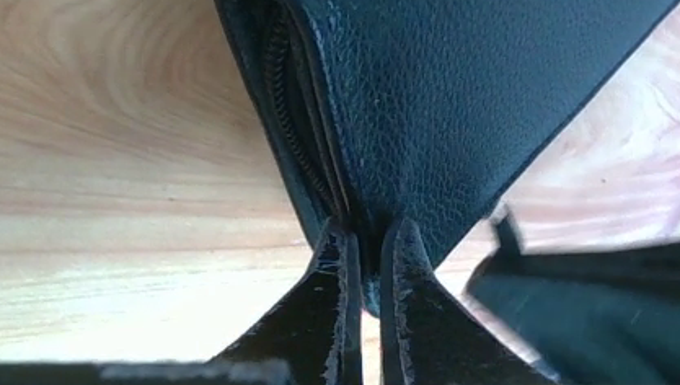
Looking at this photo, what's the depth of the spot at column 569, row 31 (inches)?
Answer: 7.0 in
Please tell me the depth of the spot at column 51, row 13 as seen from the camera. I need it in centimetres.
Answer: 11.8 cm
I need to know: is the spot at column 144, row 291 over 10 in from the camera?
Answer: no
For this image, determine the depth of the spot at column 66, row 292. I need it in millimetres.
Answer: 156 mm
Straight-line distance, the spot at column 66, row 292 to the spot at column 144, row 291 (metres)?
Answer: 0.021 m
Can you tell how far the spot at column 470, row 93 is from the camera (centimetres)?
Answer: 15.3 cm
